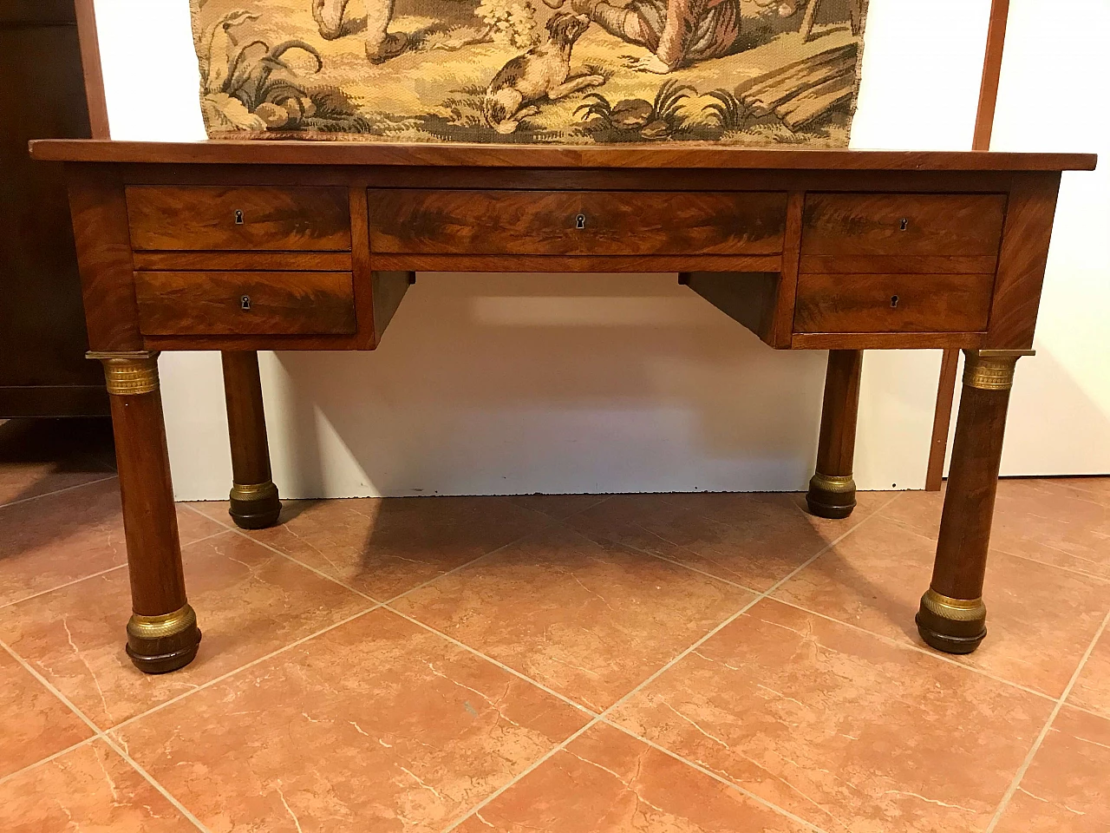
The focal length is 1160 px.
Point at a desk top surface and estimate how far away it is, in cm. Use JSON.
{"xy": [551, 154], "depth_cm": 162.8}
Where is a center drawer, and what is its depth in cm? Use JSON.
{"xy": [575, 222], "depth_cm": 167.9}
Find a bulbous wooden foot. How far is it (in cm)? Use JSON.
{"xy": [163, 641], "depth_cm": 179.0}
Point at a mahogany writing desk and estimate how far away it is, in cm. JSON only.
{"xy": [553, 218], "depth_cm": 167.7}
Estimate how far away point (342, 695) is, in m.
1.748
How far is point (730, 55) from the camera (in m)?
2.171
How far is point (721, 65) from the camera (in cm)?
217.4
